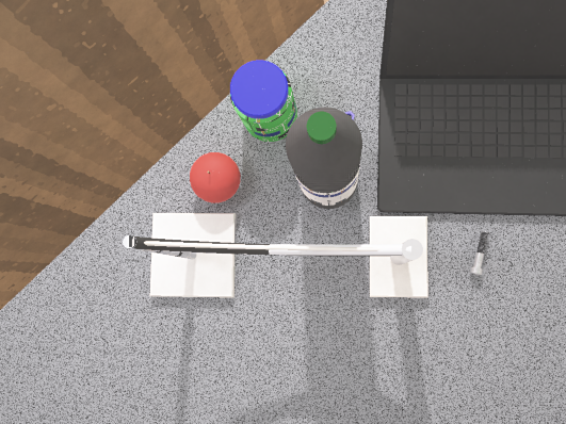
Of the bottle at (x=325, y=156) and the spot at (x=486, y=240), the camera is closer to the bottle at (x=325, y=156).
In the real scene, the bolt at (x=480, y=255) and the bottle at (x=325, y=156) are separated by 0.350 metres, point to point.
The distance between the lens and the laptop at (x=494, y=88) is 0.877 metres.
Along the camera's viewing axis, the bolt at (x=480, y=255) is 0.846 metres out.
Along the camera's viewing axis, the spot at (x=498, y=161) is 0.863 metres out.
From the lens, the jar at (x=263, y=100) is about 0.786 metres away.
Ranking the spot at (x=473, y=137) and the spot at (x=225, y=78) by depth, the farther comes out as the spot at (x=225, y=78).
